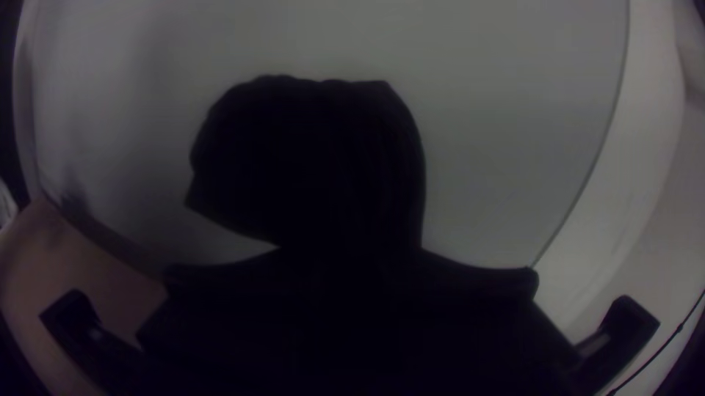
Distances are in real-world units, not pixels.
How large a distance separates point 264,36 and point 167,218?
44.5 cm

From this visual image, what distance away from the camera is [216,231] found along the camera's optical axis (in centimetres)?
46.1

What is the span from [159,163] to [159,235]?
0.212 metres

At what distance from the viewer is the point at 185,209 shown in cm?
43.9

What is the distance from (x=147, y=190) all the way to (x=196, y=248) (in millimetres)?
177

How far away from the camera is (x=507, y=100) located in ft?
1.198

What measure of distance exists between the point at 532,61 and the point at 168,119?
2.175ft

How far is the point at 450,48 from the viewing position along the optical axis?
33.3 cm

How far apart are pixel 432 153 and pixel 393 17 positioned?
225mm

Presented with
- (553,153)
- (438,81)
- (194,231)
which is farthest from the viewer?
(194,231)

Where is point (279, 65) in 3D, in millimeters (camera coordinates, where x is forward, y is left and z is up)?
(340, 109, 152)

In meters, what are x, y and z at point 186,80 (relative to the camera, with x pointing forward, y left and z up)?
(0.337, 0.278, 0.147)

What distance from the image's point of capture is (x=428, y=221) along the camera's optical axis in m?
0.457

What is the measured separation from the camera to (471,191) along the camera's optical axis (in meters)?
0.433

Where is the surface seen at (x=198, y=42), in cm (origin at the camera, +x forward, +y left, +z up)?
(31.4, 25.0, 20.4)

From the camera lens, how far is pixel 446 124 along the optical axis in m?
0.382

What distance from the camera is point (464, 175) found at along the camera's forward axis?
420 mm

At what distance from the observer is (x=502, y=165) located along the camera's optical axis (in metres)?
0.414

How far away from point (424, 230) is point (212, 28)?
52.3 cm

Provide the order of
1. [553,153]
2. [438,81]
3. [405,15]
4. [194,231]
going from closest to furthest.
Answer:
[405,15] → [438,81] → [553,153] → [194,231]

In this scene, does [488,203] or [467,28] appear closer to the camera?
[467,28]

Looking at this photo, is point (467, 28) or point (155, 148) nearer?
point (467, 28)

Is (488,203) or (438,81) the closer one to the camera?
(438,81)
